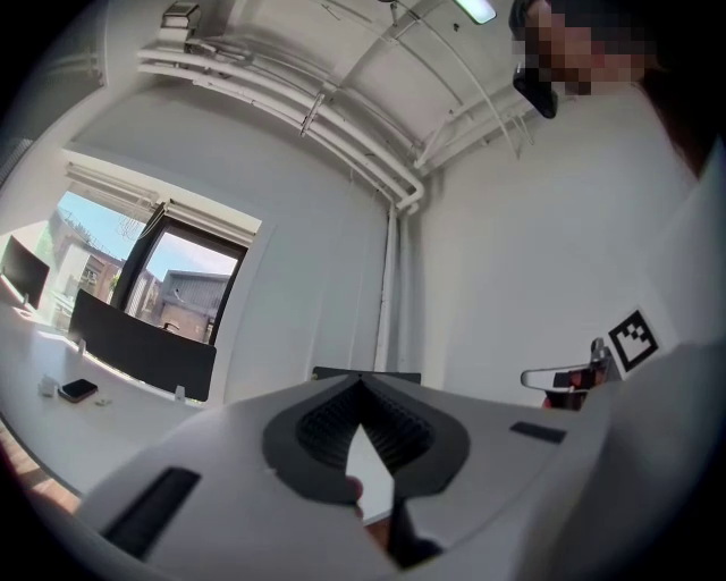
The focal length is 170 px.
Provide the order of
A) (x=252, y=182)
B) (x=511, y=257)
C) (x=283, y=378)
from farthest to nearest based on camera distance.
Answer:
(x=511, y=257)
(x=252, y=182)
(x=283, y=378)

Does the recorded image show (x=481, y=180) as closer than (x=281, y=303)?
No

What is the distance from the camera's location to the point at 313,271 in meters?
1.135

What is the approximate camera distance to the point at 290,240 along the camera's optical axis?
3.537 feet

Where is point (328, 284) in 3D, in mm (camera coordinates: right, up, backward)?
(-234, 38, -1184)

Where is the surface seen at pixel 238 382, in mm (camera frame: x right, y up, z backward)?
(-636, -483, -708)

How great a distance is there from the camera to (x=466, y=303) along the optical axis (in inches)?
52.50

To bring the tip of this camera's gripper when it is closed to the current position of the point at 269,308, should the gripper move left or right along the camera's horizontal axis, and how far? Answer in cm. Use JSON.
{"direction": "left", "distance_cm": 53.7}

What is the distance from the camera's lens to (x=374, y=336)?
1.338 metres

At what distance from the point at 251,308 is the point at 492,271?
1766 millimetres

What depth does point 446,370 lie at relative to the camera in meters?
1.266

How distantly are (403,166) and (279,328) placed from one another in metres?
1.772

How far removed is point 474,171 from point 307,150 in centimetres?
188.3

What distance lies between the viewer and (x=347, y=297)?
4.133 feet

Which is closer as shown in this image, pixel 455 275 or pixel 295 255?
pixel 295 255

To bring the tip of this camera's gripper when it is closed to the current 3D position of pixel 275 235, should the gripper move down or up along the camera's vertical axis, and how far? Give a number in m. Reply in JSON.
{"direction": "up", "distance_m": 0.406}

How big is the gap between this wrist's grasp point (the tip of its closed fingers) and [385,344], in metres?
1.207

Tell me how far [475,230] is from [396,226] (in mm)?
817

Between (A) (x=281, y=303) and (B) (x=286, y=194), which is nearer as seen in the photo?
(A) (x=281, y=303)

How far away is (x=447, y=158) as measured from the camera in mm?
1677

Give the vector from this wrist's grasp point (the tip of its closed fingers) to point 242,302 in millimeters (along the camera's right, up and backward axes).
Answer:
(-646, -15, -695)

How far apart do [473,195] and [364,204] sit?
1209 millimetres

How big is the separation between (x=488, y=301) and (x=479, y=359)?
18.26 inches

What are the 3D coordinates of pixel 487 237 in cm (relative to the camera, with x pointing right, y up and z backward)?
(115.2, 47.9, -133.3)

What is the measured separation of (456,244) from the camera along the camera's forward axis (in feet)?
5.148

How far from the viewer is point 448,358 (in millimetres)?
1292

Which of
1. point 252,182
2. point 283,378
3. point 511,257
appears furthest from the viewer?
point 511,257
